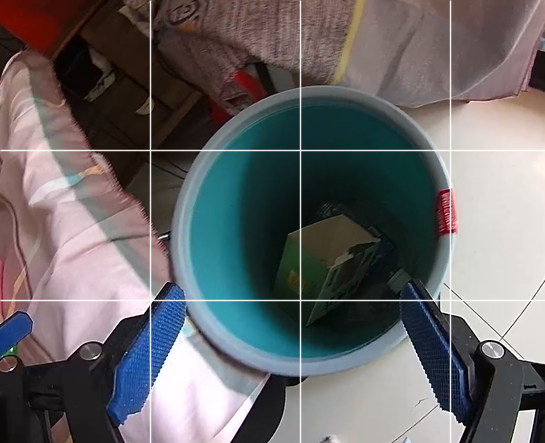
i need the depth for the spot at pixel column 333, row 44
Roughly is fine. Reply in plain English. Depth: 0.29 meters.
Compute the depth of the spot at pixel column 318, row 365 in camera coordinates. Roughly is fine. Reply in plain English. I'd say 0.20 meters.
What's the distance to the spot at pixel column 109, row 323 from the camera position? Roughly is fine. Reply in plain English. Depth: 0.21 meters.
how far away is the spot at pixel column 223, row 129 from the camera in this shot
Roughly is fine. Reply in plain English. Estimated at 0.29 meters.
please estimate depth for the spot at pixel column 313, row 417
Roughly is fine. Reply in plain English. Maybe 0.59 meters.
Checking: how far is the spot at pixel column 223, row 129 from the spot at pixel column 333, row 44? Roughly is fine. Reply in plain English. It's about 0.15 meters.
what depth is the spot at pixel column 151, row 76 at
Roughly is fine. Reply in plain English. 0.62 meters.
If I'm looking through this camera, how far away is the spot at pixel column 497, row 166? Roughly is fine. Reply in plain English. It's about 0.56 meters away.
